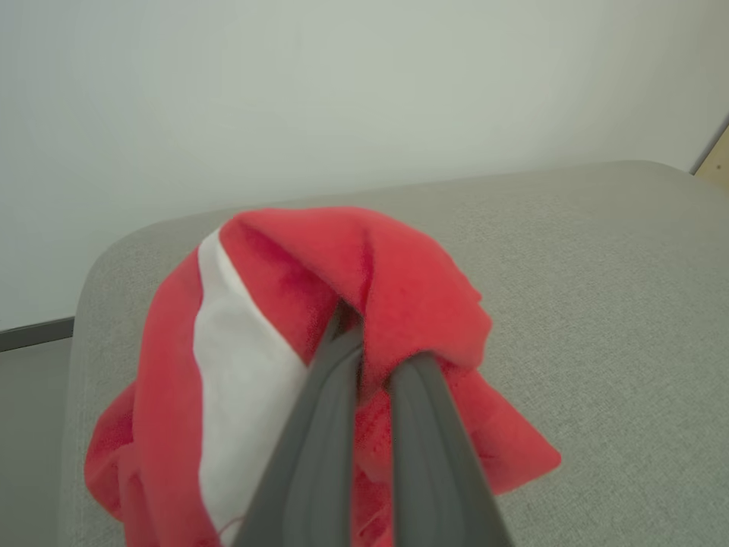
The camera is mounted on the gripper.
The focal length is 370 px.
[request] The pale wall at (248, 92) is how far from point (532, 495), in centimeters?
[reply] 57.4
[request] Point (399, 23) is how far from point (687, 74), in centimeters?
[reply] 71.1
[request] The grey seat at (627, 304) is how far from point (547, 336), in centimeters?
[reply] 11.3
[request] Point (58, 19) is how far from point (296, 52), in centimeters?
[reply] 27.7
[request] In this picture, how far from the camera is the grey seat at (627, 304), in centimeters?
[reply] 37.8
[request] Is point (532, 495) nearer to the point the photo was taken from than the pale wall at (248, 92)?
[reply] Yes.
